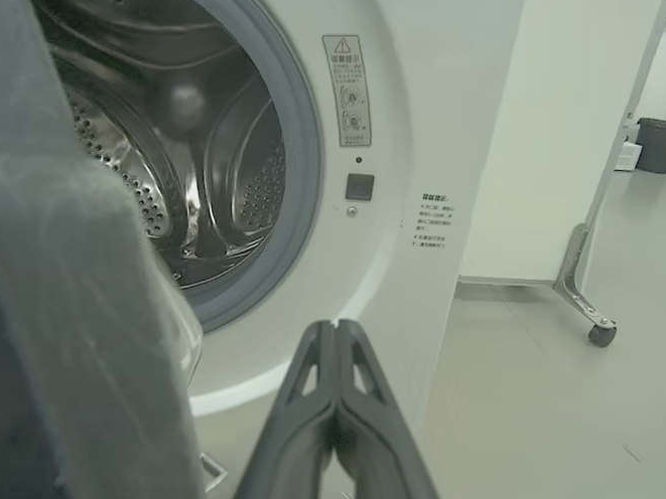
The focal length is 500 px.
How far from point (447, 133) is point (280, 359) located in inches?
9.65

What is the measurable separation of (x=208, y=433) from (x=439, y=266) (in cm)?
26.8

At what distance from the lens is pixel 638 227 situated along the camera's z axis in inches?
75.46

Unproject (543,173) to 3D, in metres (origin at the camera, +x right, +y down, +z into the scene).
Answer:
(0.456, -0.164, 1.084)

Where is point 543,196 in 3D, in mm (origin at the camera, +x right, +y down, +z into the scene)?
(467, -117, 1109)

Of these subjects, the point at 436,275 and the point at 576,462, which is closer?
the point at 436,275

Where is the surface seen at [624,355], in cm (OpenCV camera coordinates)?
(62.8, 23.1, 106.5)

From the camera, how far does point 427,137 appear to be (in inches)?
14.31

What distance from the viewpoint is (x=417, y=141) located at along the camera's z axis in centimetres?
36.4

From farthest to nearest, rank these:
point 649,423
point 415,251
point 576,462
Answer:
point 649,423, point 576,462, point 415,251

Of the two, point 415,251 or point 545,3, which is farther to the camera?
point 545,3

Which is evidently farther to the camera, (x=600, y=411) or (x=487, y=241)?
(x=487, y=241)

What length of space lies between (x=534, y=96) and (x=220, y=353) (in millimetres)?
853

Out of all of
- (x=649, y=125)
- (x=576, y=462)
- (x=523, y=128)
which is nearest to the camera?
(x=576, y=462)

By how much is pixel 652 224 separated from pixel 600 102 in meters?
1.213

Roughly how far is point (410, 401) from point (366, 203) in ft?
0.665

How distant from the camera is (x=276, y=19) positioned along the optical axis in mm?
339

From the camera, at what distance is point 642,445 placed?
2.679 feet

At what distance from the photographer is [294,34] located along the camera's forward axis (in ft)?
1.125

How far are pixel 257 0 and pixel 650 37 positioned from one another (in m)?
0.972

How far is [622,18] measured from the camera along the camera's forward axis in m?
0.960

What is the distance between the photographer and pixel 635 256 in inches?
64.48

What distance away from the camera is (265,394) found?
17.79 inches
